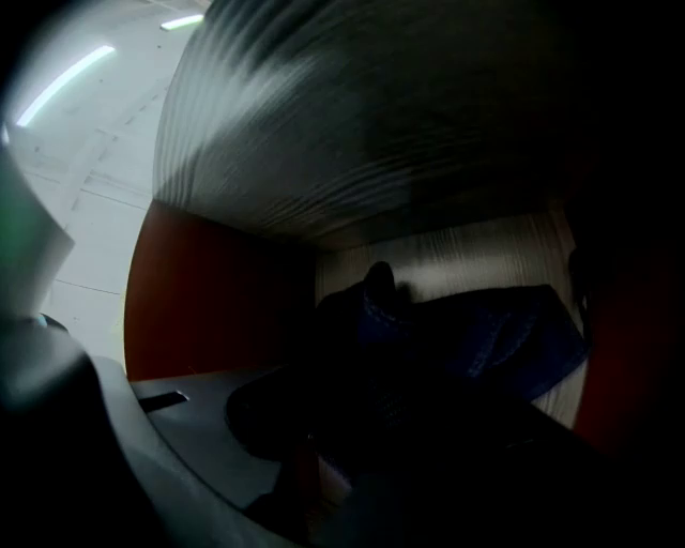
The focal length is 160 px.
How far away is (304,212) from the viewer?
8.4cm

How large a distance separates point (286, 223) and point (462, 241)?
111 mm

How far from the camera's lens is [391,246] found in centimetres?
11.5

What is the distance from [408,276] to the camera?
0.342ft

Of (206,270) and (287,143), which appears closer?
(287,143)

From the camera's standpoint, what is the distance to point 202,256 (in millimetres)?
74

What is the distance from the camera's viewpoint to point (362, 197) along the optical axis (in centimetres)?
7.3

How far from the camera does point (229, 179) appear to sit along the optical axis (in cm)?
5.4

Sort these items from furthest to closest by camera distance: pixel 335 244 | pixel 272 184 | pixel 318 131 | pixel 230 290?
pixel 335 244 → pixel 230 290 → pixel 272 184 → pixel 318 131

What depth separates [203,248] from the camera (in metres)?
0.075

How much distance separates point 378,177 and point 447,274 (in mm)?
72

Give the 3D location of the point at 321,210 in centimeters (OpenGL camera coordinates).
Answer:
(-1.1, 3.3, -8.3)

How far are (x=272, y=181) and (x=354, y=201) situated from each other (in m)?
0.040

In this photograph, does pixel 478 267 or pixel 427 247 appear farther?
pixel 427 247

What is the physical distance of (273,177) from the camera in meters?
0.058

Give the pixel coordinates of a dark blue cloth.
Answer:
[483, 332]

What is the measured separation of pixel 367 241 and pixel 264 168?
0.282 ft

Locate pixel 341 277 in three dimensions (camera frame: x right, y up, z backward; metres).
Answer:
(0.000, -0.005, -0.135)
